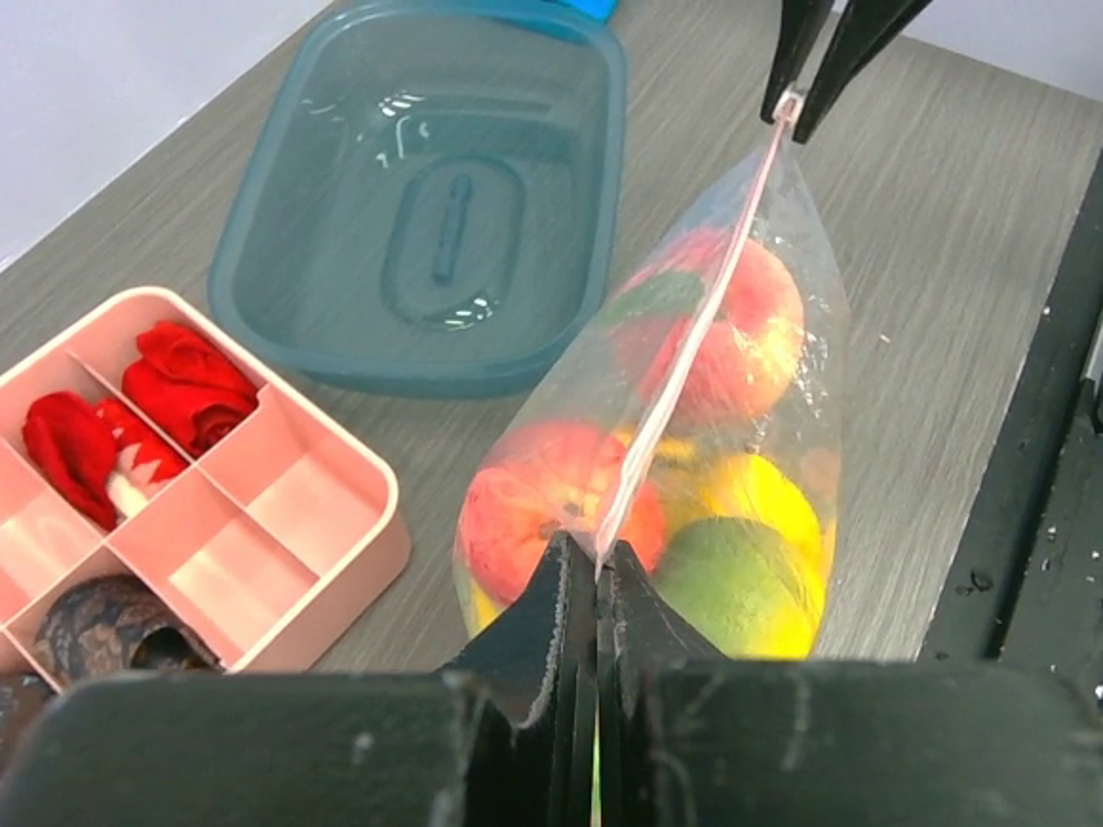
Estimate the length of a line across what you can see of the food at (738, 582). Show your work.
Real span: about 5.7 cm
Edges: (677, 533), (813, 642)
Span in pixels = sqrt((813 - 677)^2 + (642 - 533)^2) = 174 px
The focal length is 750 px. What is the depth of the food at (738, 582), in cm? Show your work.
Distance from the camera = focal length * real span / span in pixels = 750 * 5.7 / 174 = 24.6 cm
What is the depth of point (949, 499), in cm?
48.5
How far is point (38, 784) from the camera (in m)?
0.031
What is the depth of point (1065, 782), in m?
0.032
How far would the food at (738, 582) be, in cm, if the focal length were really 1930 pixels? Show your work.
Distance from the camera = focal length * real span / span in pixels = 1930 * 5.7 / 174 = 63.2 cm
